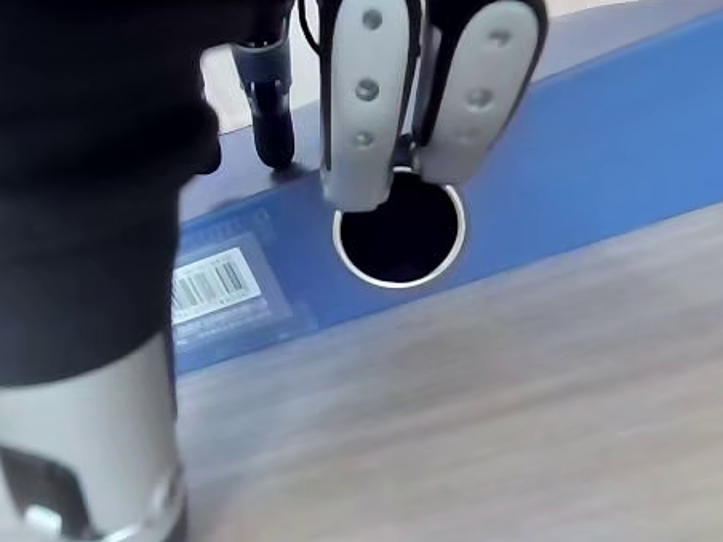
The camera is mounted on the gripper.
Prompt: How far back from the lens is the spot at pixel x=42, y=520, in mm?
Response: It's roughly 68 mm from the lens.

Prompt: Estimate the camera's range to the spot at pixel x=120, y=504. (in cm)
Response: Looks like 7.0 cm.

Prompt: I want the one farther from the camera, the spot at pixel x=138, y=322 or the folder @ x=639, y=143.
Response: I'd go with the folder @ x=639, y=143.

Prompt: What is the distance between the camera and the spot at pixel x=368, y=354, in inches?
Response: I'd say 5.2 in.

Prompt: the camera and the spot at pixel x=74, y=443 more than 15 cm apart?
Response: No

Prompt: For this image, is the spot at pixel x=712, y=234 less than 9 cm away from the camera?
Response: No

